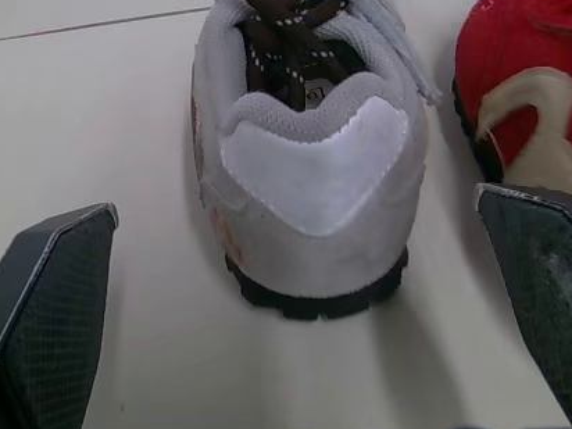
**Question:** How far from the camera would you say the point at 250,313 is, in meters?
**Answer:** Roughly 0.147 meters

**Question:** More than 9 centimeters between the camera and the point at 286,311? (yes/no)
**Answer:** Yes

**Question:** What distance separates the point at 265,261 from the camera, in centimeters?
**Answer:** Roughly 13.0 centimeters

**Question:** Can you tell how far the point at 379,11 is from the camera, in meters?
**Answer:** Roughly 0.143 meters

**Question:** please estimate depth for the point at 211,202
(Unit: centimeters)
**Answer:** Roughly 13.0 centimeters

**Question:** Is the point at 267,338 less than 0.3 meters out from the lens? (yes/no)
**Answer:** Yes

